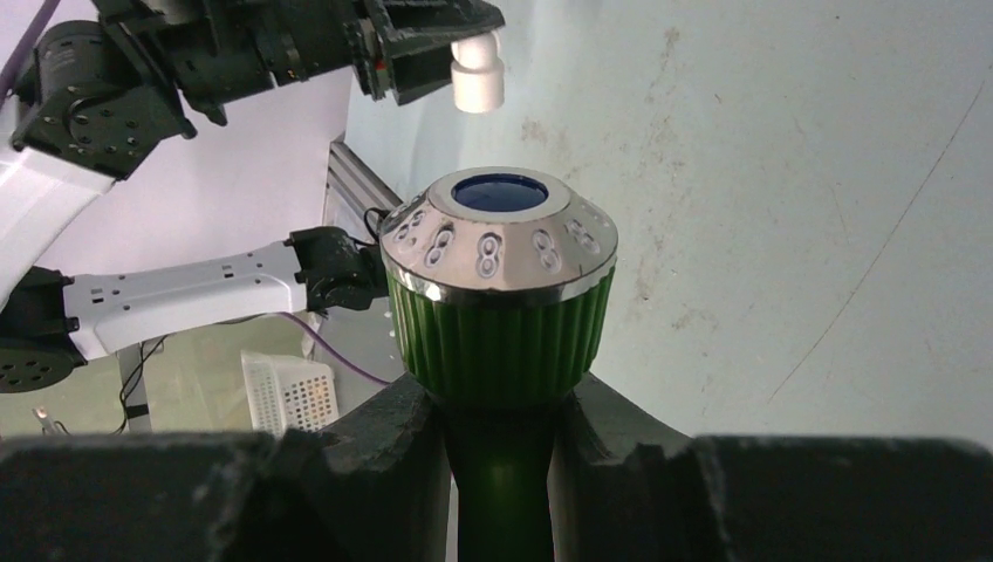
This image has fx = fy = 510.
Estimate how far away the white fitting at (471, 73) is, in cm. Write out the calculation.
Real size ≈ 3.7 cm
Edge pixels: (452, 76), (502, 70)
Size in pixels = √((502 − 452)² + (76 − 70)²) = 50 px
Depth = focal length × real size ÷ size in pixels = 510 × 3.7 ÷ 50 = 37.7 cm
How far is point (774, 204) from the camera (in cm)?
29.4
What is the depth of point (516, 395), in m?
0.08
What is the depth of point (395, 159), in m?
0.65
